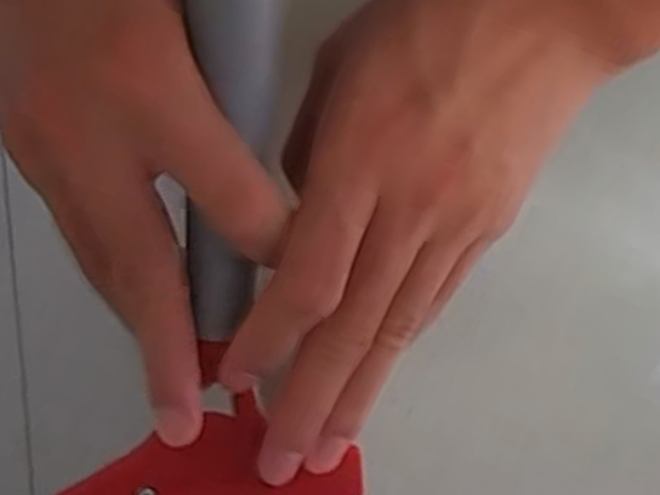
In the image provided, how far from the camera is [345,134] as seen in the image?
254 mm

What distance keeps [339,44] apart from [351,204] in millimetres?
58

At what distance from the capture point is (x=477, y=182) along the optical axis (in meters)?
0.262

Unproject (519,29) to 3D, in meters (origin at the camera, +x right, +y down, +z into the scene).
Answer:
(0.052, -0.060, 0.265)

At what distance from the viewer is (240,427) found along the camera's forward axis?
0.286m

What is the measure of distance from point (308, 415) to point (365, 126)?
3.51 inches

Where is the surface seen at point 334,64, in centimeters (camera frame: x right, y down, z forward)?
(0.1, -5.4, 27.7)

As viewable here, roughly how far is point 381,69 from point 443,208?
42 millimetres

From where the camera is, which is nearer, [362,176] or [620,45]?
[362,176]

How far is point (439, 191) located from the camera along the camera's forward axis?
10.15 inches

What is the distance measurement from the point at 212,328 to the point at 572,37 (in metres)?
0.131

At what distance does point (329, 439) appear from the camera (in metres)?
0.285

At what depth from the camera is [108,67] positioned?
0.232 metres

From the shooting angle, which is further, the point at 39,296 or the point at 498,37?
the point at 39,296

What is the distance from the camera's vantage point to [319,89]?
0.278 metres

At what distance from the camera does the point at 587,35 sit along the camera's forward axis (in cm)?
27.1

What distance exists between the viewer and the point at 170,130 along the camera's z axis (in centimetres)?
23.4

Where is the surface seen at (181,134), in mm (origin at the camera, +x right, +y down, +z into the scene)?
(-38, -29, 235)

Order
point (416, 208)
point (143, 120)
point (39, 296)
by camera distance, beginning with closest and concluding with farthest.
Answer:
point (143, 120)
point (416, 208)
point (39, 296)

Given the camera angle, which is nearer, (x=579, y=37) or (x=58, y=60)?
(x=58, y=60)

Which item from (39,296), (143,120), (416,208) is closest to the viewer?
(143,120)

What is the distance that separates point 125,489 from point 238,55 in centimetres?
13.7

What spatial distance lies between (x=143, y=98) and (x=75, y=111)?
0.018 meters
